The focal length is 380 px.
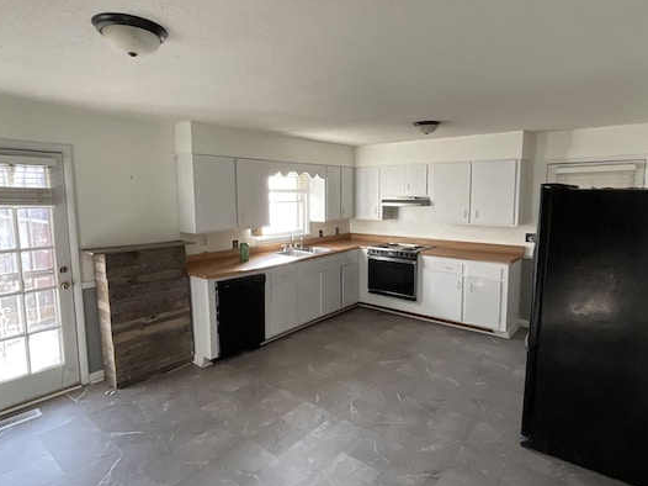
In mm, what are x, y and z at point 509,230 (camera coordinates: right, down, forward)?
(2287, -162, 4655)

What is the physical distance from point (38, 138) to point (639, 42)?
12.8 ft

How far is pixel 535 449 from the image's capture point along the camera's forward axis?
248 cm

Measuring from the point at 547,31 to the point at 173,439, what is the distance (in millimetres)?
3177

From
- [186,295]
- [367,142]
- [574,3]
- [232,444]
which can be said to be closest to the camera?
[574,3]

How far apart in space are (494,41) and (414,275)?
3.37 metres

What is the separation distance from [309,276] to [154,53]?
10.2 ft

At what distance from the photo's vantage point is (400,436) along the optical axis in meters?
2.66

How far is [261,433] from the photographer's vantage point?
2.73 m

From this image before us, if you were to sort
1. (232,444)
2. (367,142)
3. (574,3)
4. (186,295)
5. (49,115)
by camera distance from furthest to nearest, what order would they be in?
(367,142)
(186,295)
(49,115)
(232,444)
(574,3)

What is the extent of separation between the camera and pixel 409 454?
2479 mm

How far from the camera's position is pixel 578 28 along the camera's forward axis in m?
1.56

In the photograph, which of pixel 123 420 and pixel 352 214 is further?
pixel 352 214

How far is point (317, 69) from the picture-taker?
2.15 m

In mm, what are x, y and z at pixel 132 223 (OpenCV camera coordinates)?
(-1788, -183, 3670)

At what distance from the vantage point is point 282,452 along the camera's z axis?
2530mm

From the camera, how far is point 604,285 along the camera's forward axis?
2.16 meters

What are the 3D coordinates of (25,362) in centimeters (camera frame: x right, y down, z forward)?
(-238, 94, 318)

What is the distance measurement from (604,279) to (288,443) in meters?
2.21

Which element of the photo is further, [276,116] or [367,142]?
[367,142]

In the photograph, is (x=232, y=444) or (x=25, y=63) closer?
(x=25, y=63)

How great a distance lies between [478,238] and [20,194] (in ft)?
15.5

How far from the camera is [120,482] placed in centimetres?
230
